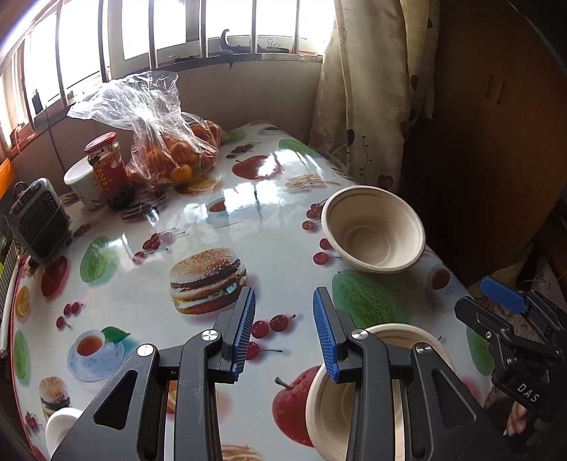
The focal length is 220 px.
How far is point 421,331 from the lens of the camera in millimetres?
147

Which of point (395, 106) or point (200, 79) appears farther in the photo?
point (200, 79)

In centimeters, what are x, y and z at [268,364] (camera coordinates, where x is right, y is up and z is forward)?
(-1.3, -11.9, 18.2)

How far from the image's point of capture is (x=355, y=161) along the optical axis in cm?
49.3

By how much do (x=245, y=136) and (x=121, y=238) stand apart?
369mm

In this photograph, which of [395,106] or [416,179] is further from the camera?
[416,179]

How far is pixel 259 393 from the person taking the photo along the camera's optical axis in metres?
0.16

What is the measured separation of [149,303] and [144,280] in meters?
0.03

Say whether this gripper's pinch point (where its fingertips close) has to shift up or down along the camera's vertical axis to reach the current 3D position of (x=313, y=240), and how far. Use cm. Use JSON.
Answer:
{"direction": "up", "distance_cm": 3.2}

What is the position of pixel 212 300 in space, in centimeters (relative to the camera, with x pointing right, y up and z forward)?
(-7.7, -6.8, 22.4)

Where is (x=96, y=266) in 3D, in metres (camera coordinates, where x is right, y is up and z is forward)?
(-0.277, -0.041, 0.235)

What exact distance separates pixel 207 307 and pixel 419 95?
95.1 centimetres

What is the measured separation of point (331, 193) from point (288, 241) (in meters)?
0.12

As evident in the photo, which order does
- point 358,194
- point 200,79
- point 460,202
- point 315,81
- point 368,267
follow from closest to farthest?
1. point 368,267
2. point 358,194
3. point 200,79
4. point 315,81
5. point 460,202

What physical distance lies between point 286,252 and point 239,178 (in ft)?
0.60

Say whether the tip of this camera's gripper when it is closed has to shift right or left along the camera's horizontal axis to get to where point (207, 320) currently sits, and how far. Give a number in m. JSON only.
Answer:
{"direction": "left", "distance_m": 0.078}

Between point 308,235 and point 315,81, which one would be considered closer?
point 308,235

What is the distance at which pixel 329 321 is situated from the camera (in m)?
0.09

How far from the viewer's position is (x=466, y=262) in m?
0.69

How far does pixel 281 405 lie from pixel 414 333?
0.13 m

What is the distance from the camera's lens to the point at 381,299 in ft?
0.75

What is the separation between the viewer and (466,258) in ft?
2.24

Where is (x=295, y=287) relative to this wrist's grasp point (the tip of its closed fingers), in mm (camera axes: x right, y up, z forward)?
(14, -20, 109)

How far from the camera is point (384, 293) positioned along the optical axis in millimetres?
233

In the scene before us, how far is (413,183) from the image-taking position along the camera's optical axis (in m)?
0.83

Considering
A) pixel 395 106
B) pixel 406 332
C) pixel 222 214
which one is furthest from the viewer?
pixel 395 106

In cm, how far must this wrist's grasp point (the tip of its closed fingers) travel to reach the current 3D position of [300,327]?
9.8
